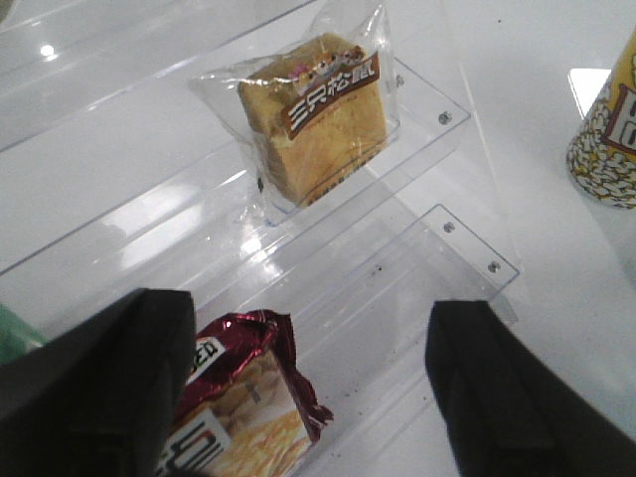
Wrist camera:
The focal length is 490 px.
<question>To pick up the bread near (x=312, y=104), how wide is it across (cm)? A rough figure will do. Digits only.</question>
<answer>8</answer>
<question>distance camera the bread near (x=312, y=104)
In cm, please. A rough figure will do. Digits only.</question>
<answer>24</answer>
